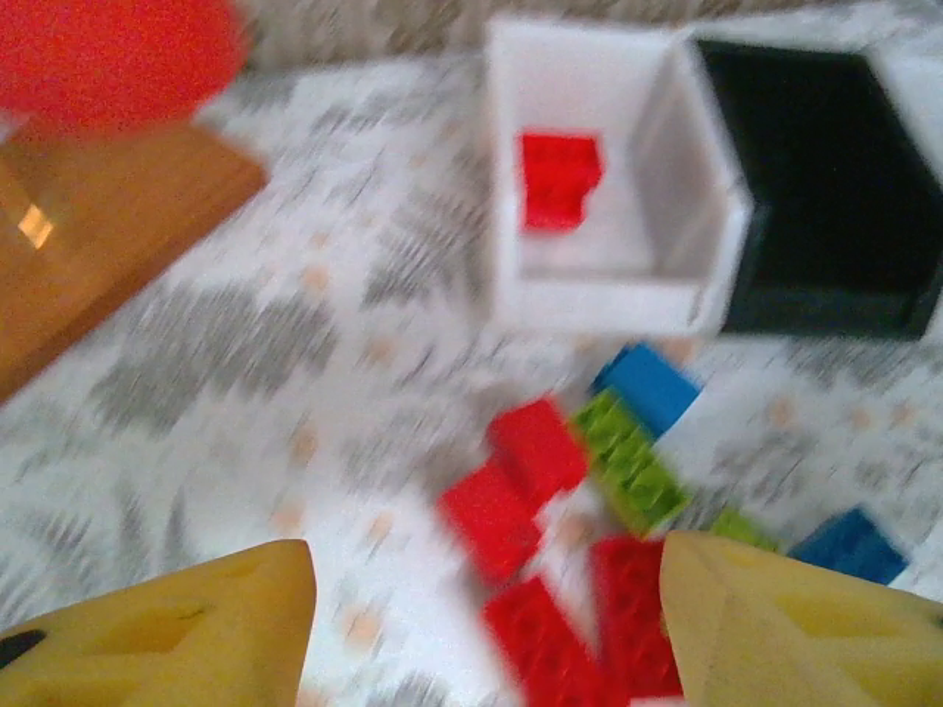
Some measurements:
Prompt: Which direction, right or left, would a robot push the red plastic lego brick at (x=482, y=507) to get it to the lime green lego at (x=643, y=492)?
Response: right

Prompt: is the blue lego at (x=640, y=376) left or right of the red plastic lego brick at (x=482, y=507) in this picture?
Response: right

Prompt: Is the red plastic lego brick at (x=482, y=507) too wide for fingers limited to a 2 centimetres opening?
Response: Yes

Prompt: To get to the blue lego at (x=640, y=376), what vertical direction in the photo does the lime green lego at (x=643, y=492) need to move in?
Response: up

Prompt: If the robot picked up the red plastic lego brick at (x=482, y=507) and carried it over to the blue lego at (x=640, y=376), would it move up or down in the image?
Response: up

